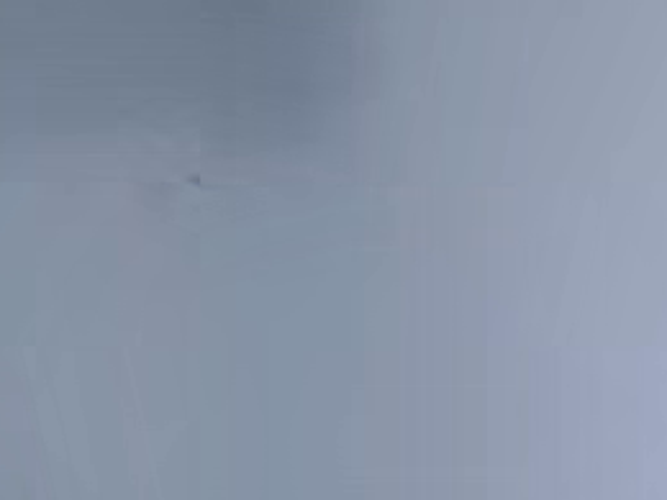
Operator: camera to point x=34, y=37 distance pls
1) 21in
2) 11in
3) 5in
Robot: 2)
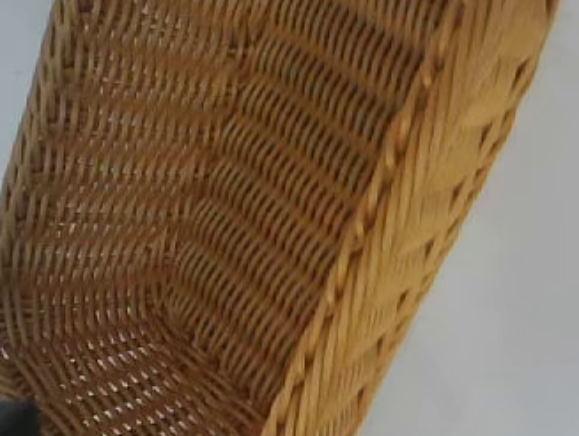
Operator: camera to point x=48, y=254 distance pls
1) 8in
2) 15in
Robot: 2)
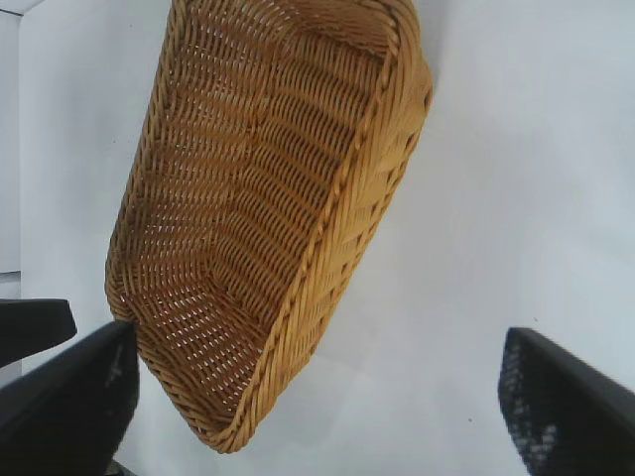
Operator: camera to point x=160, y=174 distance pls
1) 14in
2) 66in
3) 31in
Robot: 1)
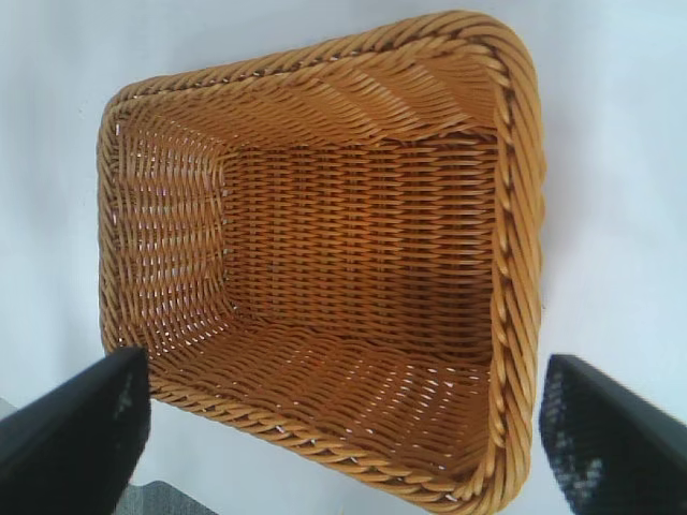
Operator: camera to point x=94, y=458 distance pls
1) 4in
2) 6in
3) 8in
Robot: 1)
